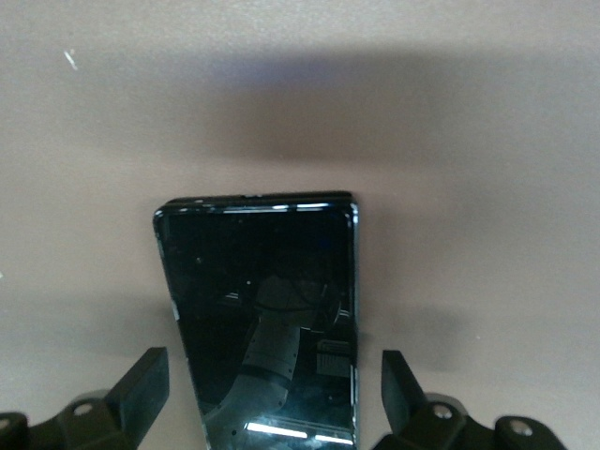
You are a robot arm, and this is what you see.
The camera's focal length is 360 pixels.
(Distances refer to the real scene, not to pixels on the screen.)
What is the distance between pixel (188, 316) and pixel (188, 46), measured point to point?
0.10 metres
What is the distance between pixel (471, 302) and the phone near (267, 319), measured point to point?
0.08 metres
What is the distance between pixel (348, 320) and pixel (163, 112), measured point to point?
0.10 metres
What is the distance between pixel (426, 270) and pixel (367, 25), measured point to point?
0.09 metres
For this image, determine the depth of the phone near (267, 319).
0.14 metres
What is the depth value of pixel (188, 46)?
0.11 metres
